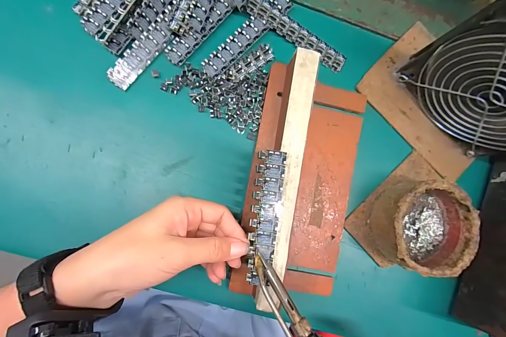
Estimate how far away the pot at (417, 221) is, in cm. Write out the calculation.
Edges: (369, 227), (480, 227)
Real span: about 10.4 cm
Span in the image = 480 - 369 = 111 px
Focal length: about 270 px
Distance from the camera = focal length * real span / span in the image = 270 * 10.4 / 111 = 25.3 cm
